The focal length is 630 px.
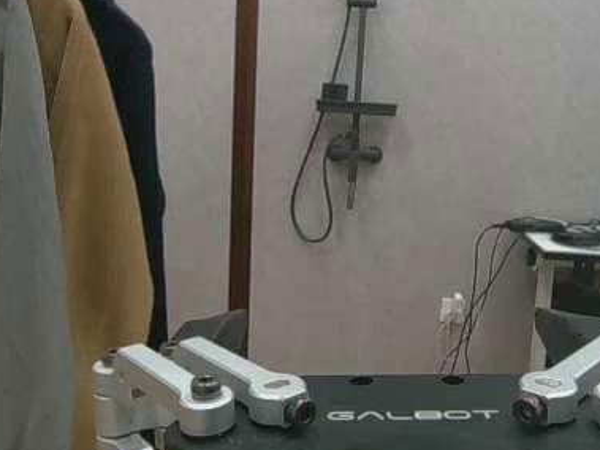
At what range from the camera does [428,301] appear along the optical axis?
91.41 inches

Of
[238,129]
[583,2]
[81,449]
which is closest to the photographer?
[81,449]

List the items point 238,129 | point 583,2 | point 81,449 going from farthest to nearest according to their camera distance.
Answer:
point 583,2 > point 238,129 > point 81,449

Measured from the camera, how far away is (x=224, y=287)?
241.7 centimetres

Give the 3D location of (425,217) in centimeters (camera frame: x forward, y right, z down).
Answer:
(227.0, 46.1, -2.5)

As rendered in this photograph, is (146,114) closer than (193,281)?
Yes

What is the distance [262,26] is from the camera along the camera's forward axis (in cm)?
223.0

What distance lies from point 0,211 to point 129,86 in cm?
28.7

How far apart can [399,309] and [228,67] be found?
108.1cm

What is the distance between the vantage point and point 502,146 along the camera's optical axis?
7.175 feet

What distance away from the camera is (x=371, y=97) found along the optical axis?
7.288ft

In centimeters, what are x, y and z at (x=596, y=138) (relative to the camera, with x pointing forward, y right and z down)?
(213.7, 106.5, -30.8)

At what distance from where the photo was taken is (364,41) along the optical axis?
2.143 meters

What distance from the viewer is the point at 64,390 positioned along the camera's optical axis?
686mm

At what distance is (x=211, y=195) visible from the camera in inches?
93.05

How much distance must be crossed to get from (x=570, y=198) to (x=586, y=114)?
0.308m

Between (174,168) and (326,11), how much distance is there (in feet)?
2.628

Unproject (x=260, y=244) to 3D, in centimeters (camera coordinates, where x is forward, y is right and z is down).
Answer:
(236.9, -14.3, 7.2)

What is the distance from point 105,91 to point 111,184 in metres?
0.117

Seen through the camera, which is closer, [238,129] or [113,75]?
[113,75]

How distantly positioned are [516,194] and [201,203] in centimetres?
116.3

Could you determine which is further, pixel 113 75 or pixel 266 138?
pixel 266 138

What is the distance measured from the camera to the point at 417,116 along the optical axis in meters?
2.211
